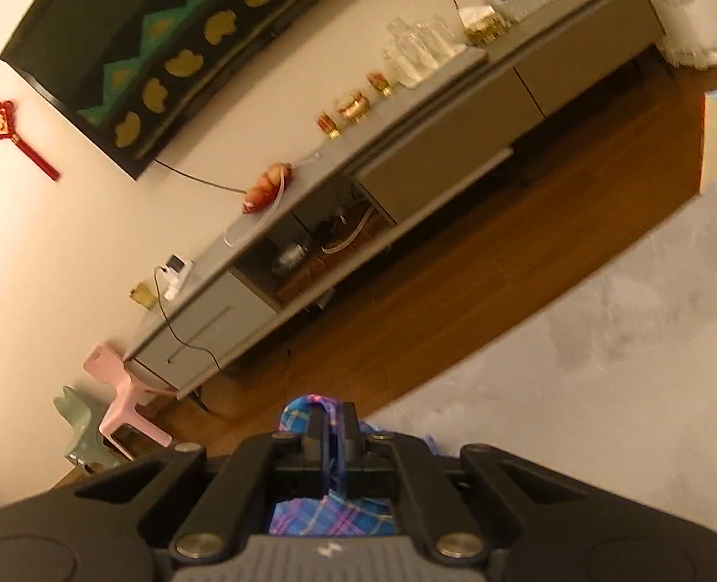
Q: depth of the long grey sideboard at <388, 169>
Reply in plain English.
A: About 4.0 ft.
Q: Give me the depth of the wooden floor at <504, 246>. Reply in plain English.
A: I'd estimate 4.0 ft.
Q: Report the depth value at pixel <549, 385>. Reply in plain English.
A: It's roughly 0.9 ft from the lens.
Q: Pixel <184, 46> or pixel <290, 75>: which one is farther away from the camera? Reply in plain English.
A: Pixel <290, 75> is further.
Q: Of pixel <656, 307> and pixel <132, 73>, which one is farther from the camera? Reply in plain English.
A: Pixel <132, 73> is deeper.
Q: What distance separates pixel <132, 73> from pixel <186, 256>? Reply in plain English.
A: I'd say 2.6 ft.
